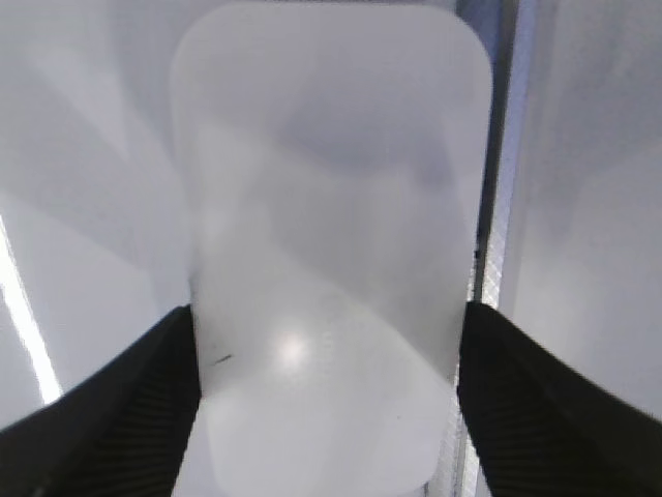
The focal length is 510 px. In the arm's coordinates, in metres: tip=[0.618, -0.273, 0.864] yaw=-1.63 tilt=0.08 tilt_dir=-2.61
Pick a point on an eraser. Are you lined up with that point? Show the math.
Eraser: at (331, 229)
Where the gripper would land: (321, 259)
Gap right in the image ≈ 0.000 m
Gap up in the image ≈ 0.032 m
Image right, in the arm's axes = (cos(yaw), sin(yaw)) = (cos(-1.63), sin(-1.63)) = (-0.059, -0.998)
Image up, in the arm's axes = (-sin(yaw), cos(yaw)) = (0.998, -0.059)
Move = gap right × image right + gap up × image up = 0.000 × (-0.059, -0.998) + 0.032 × (0.998, -0.059) = (0.032, -0.002) m
New position = tip + move = (0.618, -0.273) + (0.032, -0.002) = (0.650, -0.275) m
Distance to move = √(0.032² + (-0.002)²) = 0.032 m
Lined up (within 0.02 m)? 0.032 ≥ 0.02, so no
